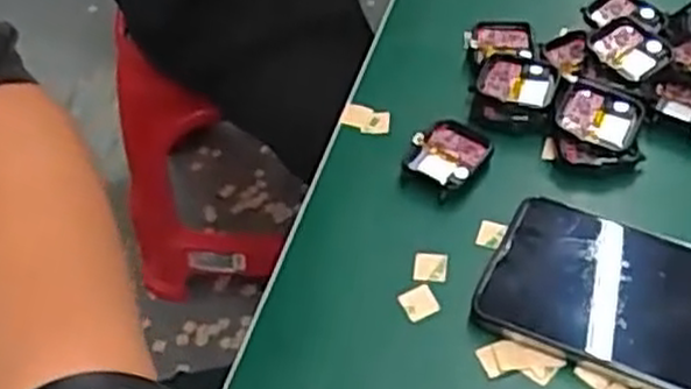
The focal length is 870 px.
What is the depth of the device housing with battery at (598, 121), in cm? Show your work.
Opposite edges: (555, 100), (640, 128)
True span ≈ 4.8 cm
Apparent span = √((640 - 555)² + (128 - 100)²) = 89 px
Distance from the camera = focal length × true span / apparent span = 870 × 4.8 / 89 = 46.9 cm
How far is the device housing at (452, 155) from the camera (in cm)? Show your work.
Opposite edges: (412, 136), (480, 175)
True span ≈ 4.1 cm
Apparent span = √((480 - 412)² + (175 - 136)²) = 78 px
Distance from the camera = focal length × true span / apparent span = 870 × 4.1 / 78 = 45.7 cm
